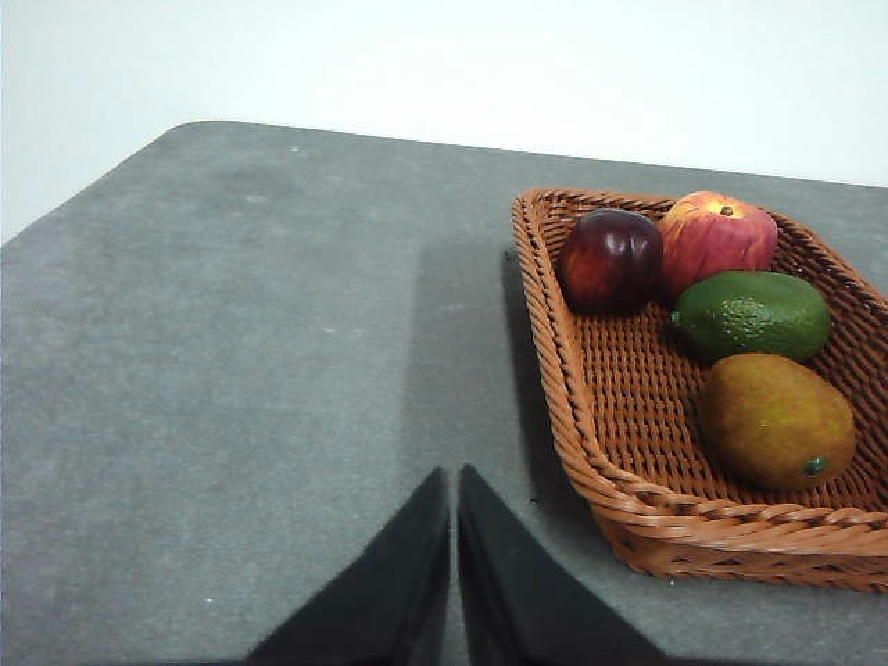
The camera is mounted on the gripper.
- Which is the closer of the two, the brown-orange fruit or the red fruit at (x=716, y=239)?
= brown-orange fruit
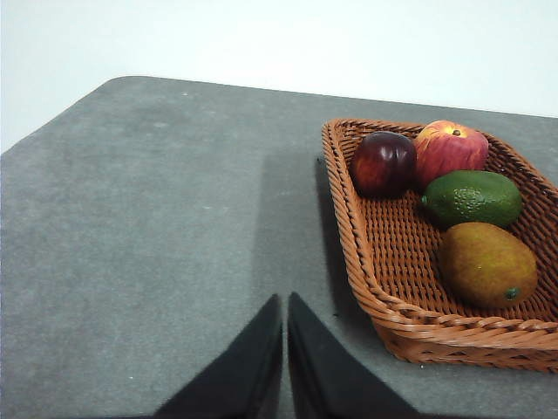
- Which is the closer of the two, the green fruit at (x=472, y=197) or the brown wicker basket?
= brown wicker basket
